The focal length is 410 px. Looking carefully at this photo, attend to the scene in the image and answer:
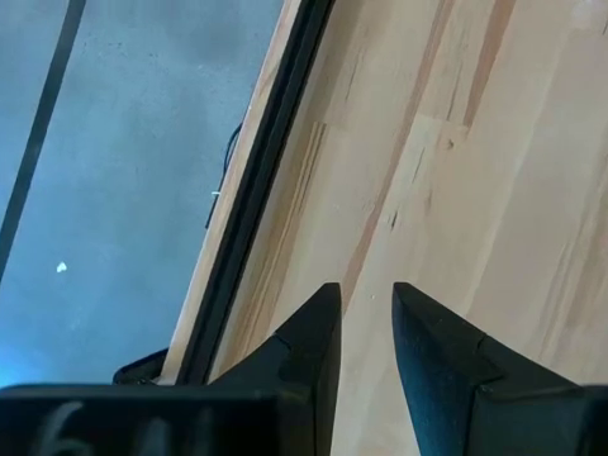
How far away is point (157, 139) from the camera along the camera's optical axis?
4.871ft

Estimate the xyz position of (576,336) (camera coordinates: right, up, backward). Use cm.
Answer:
(19.8, -7.9, -28.0)

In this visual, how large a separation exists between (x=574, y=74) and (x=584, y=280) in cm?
15.3

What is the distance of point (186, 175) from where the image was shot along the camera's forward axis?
1.438 metres

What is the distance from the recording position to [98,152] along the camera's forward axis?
1565mm

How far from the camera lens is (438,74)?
0.321 m

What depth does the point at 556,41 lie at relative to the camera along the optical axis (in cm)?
29.4

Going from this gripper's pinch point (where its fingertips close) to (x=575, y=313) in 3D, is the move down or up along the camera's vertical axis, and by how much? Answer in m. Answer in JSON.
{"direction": "down", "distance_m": 0.042}

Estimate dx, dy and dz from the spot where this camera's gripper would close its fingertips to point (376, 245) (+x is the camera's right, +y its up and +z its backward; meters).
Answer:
(0.041, 0.006, -0.222)

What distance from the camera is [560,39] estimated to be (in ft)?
0.962

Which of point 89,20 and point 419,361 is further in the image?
point 89,20

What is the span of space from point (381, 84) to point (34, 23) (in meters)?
1.902

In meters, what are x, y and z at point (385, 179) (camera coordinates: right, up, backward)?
(0.067, 0.040, -0.331)

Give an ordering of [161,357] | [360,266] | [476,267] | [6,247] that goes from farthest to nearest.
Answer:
1. [6,247]
2. [161,357]
3. [360,266]
4. [476,267]

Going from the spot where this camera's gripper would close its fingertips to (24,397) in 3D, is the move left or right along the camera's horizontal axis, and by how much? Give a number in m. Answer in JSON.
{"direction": "left", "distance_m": 0.042}

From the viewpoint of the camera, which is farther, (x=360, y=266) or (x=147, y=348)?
(x=147, y=348)

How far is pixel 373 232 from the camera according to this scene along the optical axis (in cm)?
33.2

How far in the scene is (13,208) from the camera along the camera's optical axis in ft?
5.539

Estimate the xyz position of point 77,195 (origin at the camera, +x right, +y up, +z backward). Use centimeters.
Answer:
(-83.9, 11.9, -158.4)

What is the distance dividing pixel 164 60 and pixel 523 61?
1445 millimetres

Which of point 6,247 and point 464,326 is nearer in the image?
point 464,326

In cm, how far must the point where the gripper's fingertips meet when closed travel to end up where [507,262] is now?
23.3

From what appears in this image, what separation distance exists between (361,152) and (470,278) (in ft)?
0.436

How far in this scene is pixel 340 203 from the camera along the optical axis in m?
0.342

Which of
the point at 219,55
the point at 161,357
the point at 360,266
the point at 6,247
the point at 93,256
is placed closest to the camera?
the point at 360,266

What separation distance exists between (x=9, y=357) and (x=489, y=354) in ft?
6.662
